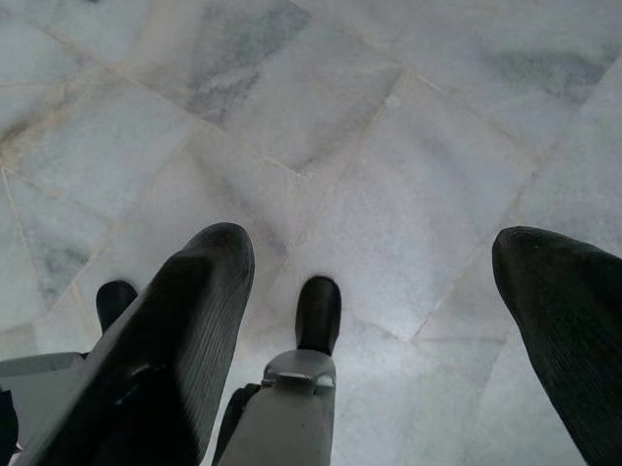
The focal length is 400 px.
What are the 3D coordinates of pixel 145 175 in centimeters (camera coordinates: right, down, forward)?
(-28.5, -9.9, 67.6)

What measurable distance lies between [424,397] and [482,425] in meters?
0.104

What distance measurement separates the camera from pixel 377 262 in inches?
25.88

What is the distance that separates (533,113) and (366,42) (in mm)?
307

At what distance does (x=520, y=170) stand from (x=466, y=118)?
0.126 meters

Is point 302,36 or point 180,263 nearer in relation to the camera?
point 180,263

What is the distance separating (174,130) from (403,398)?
59.4 cm

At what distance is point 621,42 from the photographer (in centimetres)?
65.7

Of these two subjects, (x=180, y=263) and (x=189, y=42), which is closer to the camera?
(x=180, y=263)

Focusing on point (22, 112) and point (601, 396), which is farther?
point (22, 112)

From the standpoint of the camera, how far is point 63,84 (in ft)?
2.250

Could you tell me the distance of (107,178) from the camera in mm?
677

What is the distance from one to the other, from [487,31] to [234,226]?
2.398 feet

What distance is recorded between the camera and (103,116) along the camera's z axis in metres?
0.682

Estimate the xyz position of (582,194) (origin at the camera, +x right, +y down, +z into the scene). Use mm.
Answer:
(454, -65, 654)

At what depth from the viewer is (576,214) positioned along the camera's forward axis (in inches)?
25.74

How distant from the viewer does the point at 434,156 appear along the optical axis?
0.659m

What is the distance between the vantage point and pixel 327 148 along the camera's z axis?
66.6cm

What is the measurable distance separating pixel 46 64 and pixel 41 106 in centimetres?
7.6

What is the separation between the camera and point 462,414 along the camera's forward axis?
2.127 ft

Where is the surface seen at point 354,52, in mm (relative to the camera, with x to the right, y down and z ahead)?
(75, -309, 668)
